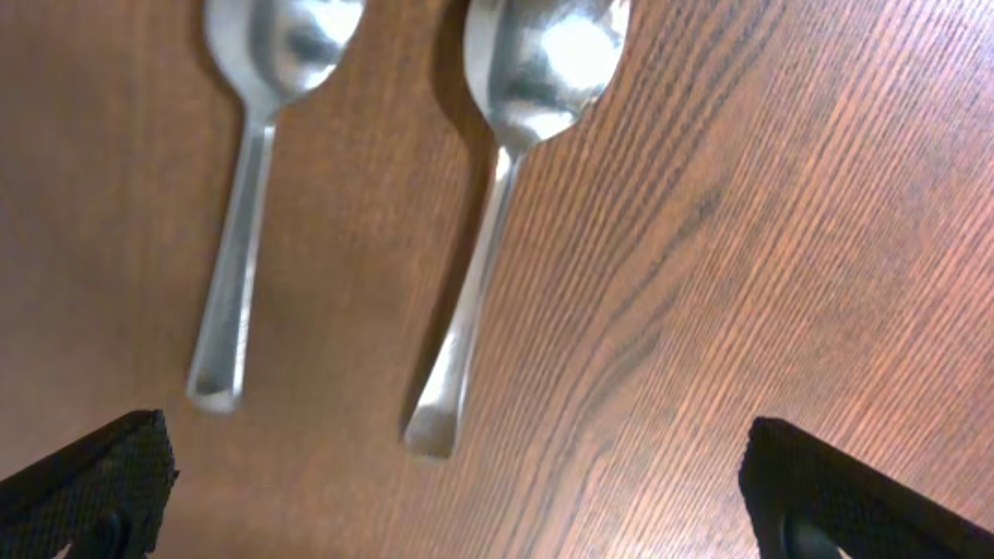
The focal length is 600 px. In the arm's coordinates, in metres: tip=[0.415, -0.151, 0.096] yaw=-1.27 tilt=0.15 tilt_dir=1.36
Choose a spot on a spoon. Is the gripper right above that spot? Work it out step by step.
Spoon: at (550, 4)
Where the gripper would land: (496, 224)
Error right in the picture ≈ 0.013 m
Error up in the picture ≈ 0.065 m
Picture right, in the arm's axes = (cos(yaw), sin(yaw)) = (cos(-1.27), sin(-1.27)) = (0.296, -0.955)
Picture up, in the arm's axes = (-sin(yaw), cos(yaw)) = (0.955, 0.296)
Move = error right · picture right + error up · picture up = 0.013 · (0.296, -0.955) + 0.065 · (0.955, 0.296) = (0.066, 0.007) m
New position = tip + move = (0.415, -0.151) + (0.066, 0.007) = (0.481, -0.144) m
Distance to move = √(0.066² + 0.007²) = 0.066 m
Lined up (within 0.02 m)? 0.066 ≥ 0.02, so no
